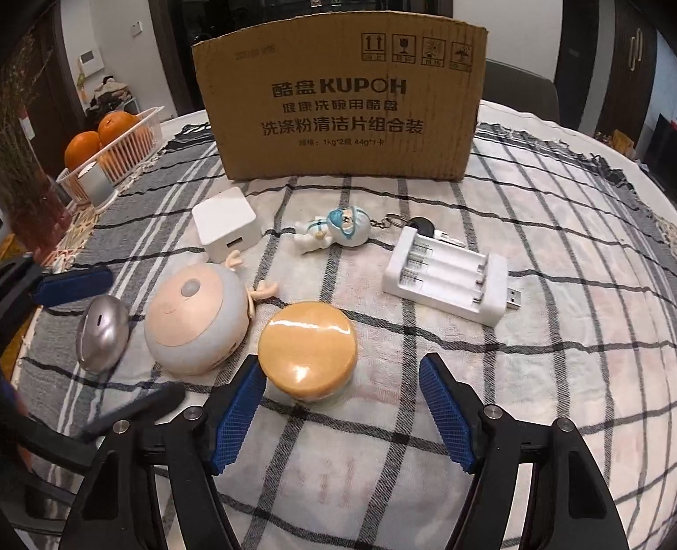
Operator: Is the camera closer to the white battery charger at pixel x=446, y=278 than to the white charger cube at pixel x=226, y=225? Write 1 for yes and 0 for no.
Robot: 1
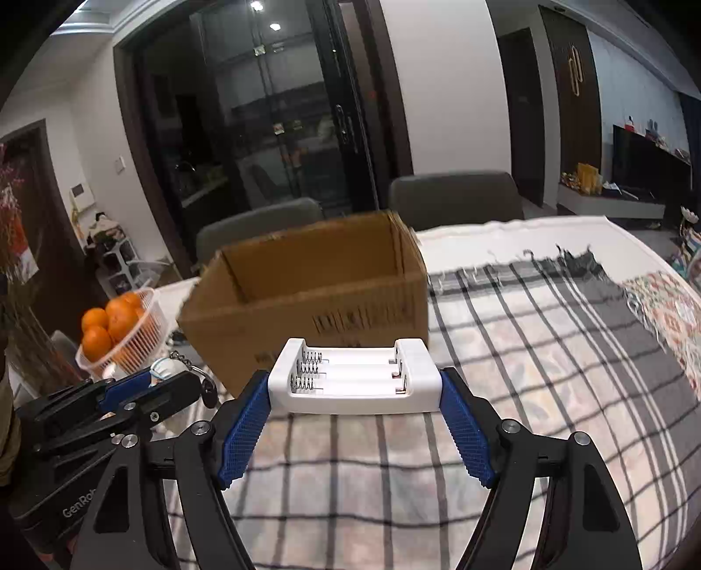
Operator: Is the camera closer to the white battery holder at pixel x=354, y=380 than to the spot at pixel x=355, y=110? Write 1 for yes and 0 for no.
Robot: 1
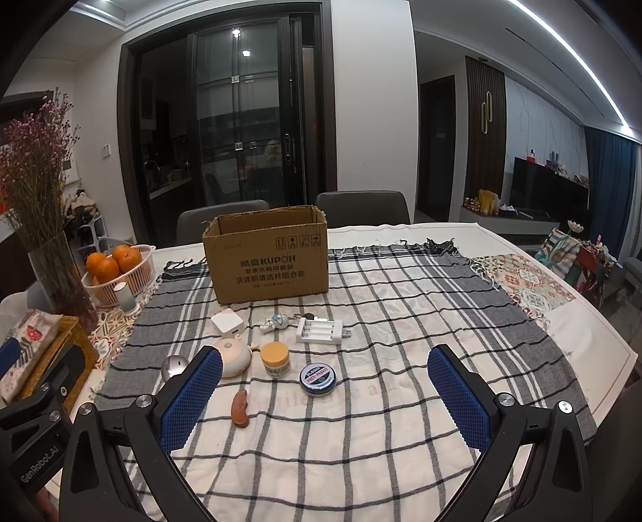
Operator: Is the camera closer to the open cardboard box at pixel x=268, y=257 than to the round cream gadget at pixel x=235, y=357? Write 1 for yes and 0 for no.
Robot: 0
